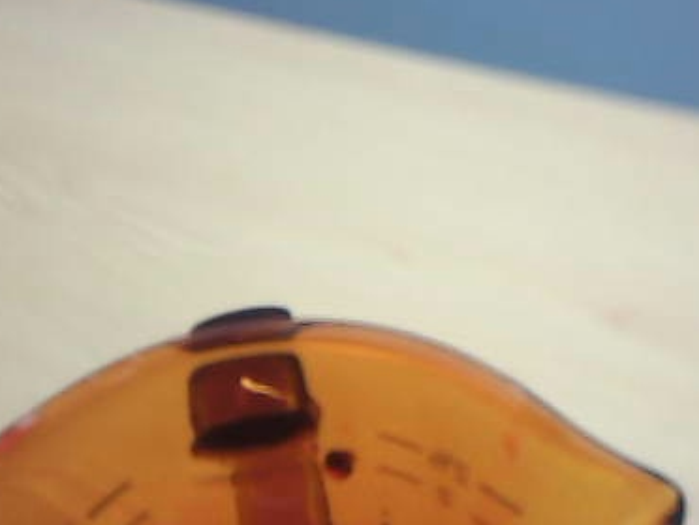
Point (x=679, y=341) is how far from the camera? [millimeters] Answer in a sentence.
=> Relative to the camera, point (x=679, y=341) sits at a depth of 325 mm.
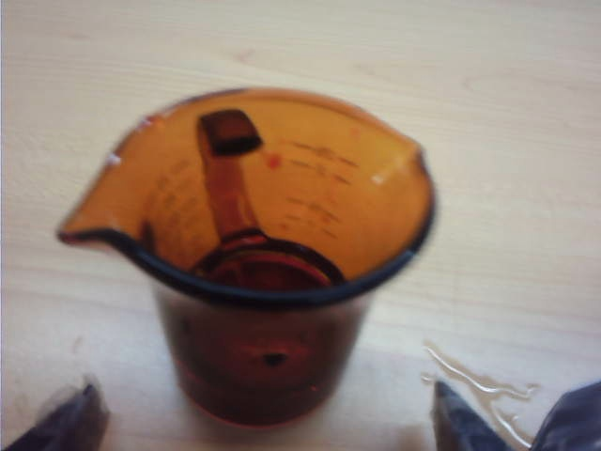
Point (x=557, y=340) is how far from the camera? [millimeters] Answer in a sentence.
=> Relative to the camera, point (x=557, y=340) sits at a depth of 133 mm.
